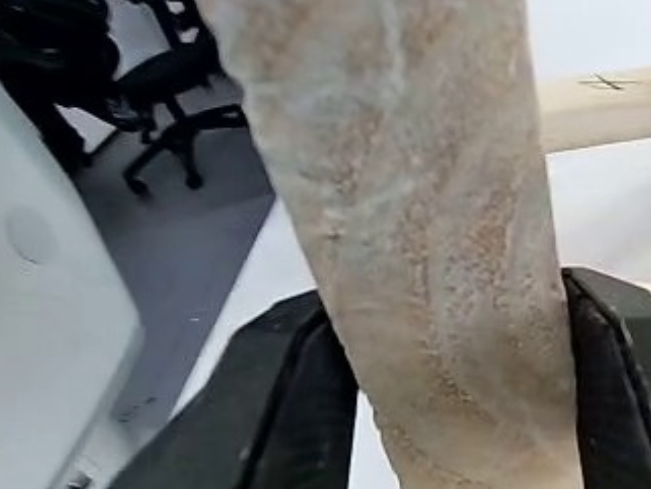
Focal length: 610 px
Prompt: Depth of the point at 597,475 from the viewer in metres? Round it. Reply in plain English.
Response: 0.07 m from the camera.

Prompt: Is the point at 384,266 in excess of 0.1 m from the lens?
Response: no

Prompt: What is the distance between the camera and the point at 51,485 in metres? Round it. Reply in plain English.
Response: Close to 0.21 m.

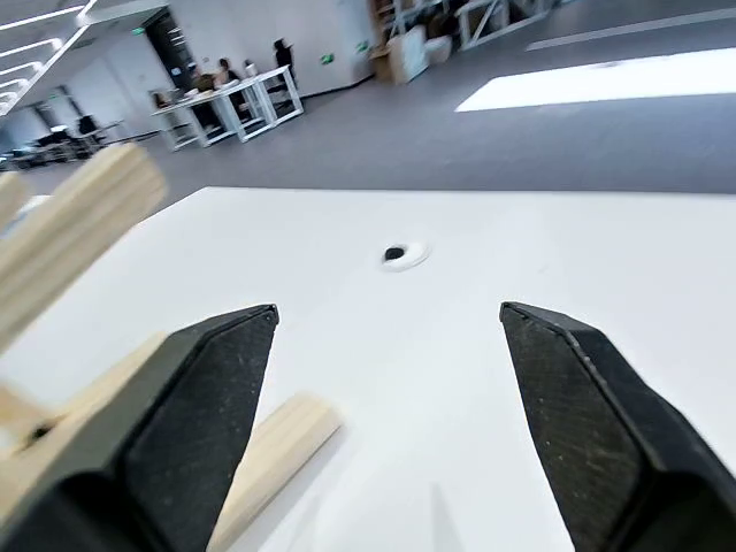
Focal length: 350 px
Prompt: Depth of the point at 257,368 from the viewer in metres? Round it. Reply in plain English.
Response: 0.09 m from the camera.

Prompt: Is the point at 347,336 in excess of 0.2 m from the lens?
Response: yes

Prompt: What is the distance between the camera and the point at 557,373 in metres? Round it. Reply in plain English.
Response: Close to 0.07 m.

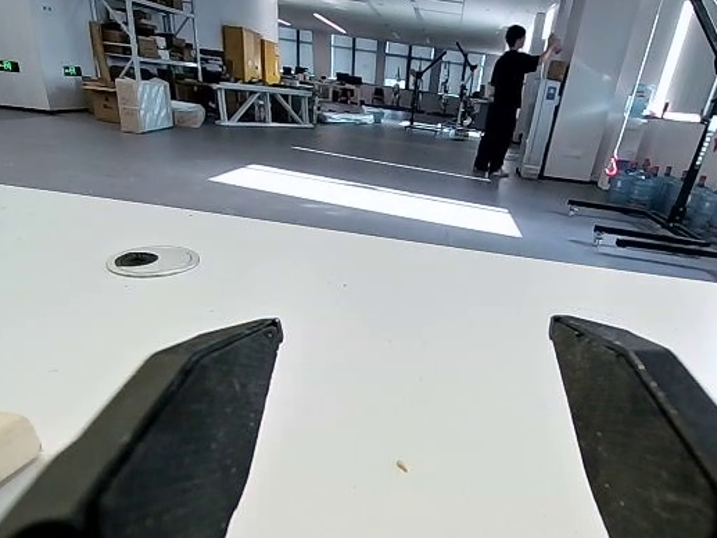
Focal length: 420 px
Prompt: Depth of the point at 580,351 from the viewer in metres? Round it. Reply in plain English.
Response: 0.08 m from the camera.

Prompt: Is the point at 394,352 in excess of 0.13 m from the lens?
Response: yes

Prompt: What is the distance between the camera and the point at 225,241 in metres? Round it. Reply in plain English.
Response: Close to 0.38 m.

